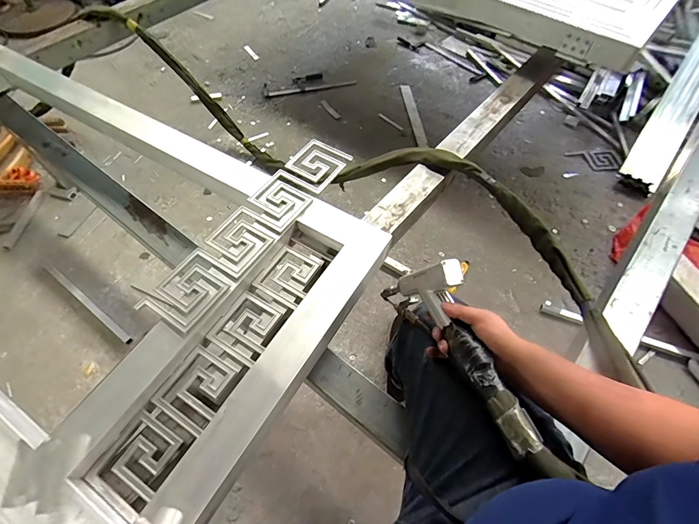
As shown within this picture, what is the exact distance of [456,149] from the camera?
3.136 feet

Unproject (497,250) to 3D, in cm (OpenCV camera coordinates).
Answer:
(55.9, -4.4, 134.9)

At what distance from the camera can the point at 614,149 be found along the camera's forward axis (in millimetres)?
1768

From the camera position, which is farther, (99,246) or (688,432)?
(99,246)

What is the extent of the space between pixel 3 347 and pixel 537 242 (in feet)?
5.131

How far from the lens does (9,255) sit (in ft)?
4.231

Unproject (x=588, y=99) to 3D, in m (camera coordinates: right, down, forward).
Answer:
(1.325, -0.902, 1.972)

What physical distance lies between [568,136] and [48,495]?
7.568 feet

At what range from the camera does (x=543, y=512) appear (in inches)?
11.96

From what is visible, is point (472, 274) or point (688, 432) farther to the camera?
point (472, 274)

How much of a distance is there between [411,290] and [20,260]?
1.449 meters

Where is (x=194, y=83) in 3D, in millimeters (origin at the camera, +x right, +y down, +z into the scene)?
(-630, -723, 1444)

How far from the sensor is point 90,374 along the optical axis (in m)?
1.070

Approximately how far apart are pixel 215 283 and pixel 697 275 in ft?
4.871

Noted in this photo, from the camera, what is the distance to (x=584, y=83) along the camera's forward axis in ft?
7.152

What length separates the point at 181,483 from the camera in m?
0.496

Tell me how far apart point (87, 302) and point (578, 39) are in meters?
1.790

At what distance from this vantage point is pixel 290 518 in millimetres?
880

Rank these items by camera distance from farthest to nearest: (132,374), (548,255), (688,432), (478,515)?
(548,255) > (132,374) > (688,432) > (478,515)

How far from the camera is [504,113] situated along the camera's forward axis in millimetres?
1088

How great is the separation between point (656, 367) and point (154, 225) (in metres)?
1.551

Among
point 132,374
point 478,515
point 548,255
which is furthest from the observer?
point 548,255

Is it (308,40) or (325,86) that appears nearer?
(325,86)
